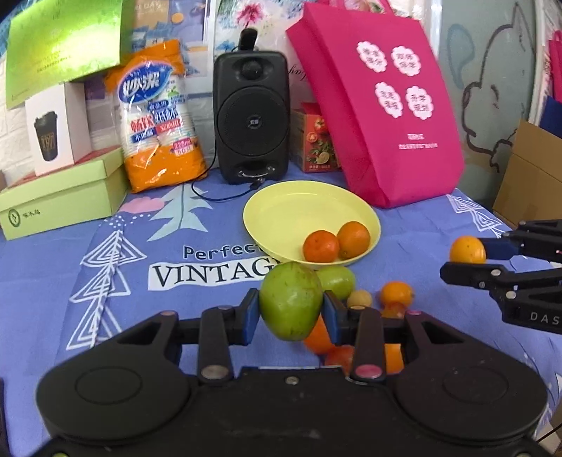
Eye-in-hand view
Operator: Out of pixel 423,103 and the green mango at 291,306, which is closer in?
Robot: green mango at 291,306
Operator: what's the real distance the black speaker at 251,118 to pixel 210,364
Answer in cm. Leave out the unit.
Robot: 39.5
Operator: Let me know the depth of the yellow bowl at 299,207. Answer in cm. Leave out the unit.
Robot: 39.2
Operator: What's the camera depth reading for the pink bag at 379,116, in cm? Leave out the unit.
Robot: 38.6
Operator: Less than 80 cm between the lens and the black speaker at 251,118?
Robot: Yes.
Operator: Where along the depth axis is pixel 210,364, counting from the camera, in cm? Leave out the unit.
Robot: 6.2
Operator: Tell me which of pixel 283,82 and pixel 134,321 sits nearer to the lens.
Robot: pixel 134,321
